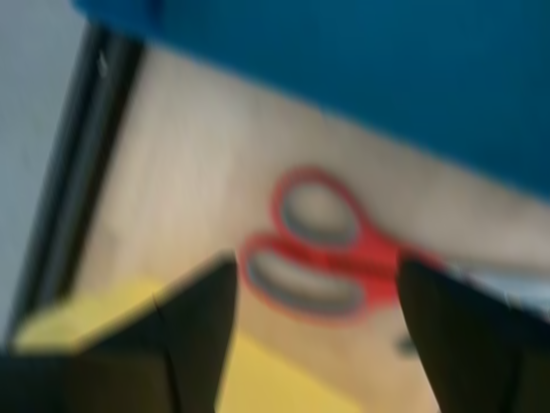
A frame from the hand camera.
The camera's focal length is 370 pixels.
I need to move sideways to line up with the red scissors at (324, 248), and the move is 0.9 centimetres right.
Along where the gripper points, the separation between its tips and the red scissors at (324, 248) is 7.5 centimetres.
